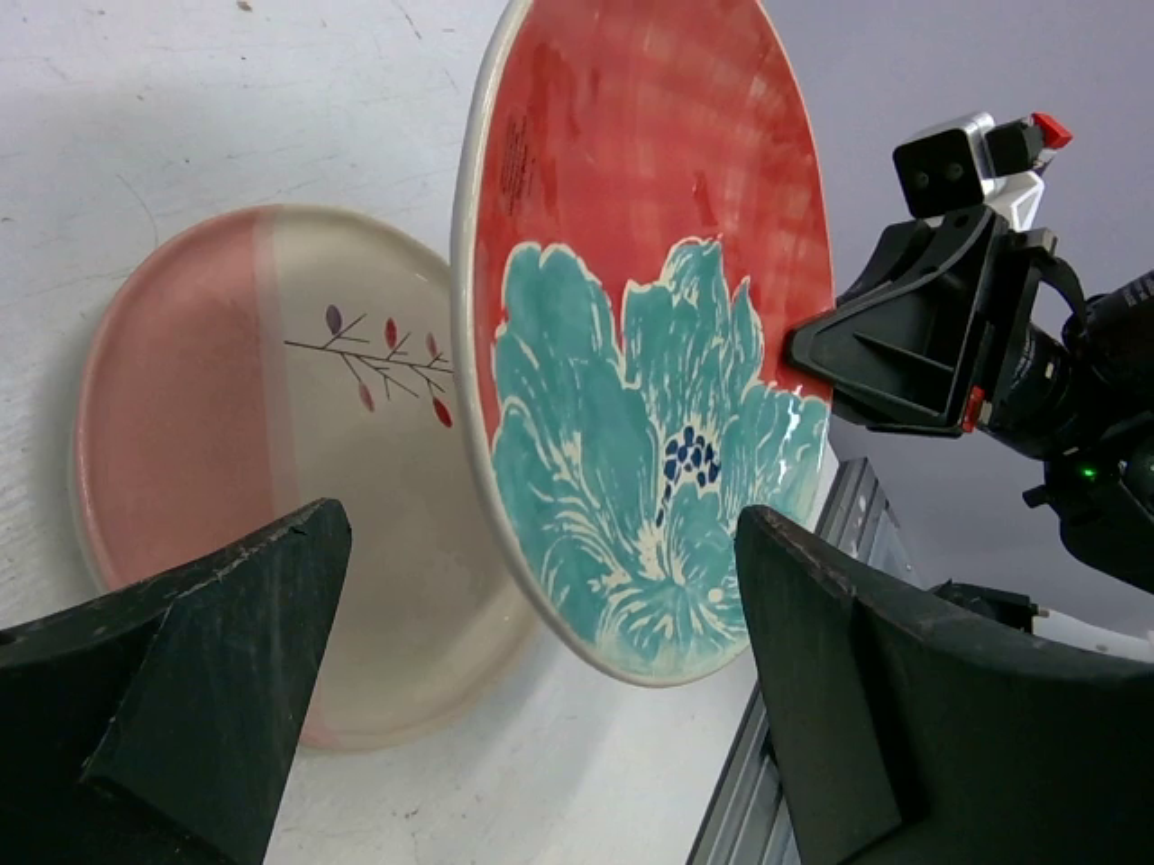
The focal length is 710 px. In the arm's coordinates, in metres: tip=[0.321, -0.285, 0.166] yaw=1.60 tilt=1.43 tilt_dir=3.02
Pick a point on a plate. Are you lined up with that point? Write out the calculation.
Plate: at (642, 244)
Spot straight below the gripper: (534, 520)
Offset right in the image ≈ 0.031 m
Offset up in the image ≈ 0.090 m
Image right, in the arm's axes = (cos(yaw), sin(yaw)) = (cos(1.60), sin(1.60)) = (-0.029, 1.000)
Image up, in the arm's axes = (-sin(yaw), cos(yaw)) = (-1.000, -0.029)
Move = offset right · image right + offset up · image up = 0.031 · (-0.029, 1.000) + 0.090 · (-1.000, -0.029) = (-0.091, 0.028) m
Goal = tip + move = (0.321, -0.285) + (-0.091, 0.028) = (0.230, -0.257) m
Length of the move = √((-0.091)² + 0.028²) = 0.095 m
Lined up (within 0.02 m)? 0.095 ≥ 0.02, so no
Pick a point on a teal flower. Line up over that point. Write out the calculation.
Teal flower: at (639, 433)
Spot straight below the gripper: (534, 520)
Offset right in the image ≈ 0.047 m
Offset up in the image ≈ 0.041 m
Image right, in the arm's axes = (cos(yaw), sin(yaw)) = (cos(1.60), sin(1.60)) = (-0.029, 1.000)
Image up, in the arm's axes = (-sin(yaw), cos(yaw)) = (-1.000, -0.029)
Move = offset right · image right + offset up · image up = 0.047 · (-0.029, 1.000) + 0.041 · (-1.000, -0.029) = (-0.042, 0.046) m
Goal = tip + move = (0.321, -0.285) + (-0.042, 0.046) = (0.279, -0.239) m
Length of the move = √((-0.042)² + 0.046²) = 0.062 m
Lined up already (within 0.02 m)? 0.062 ≥ 0.02, so no
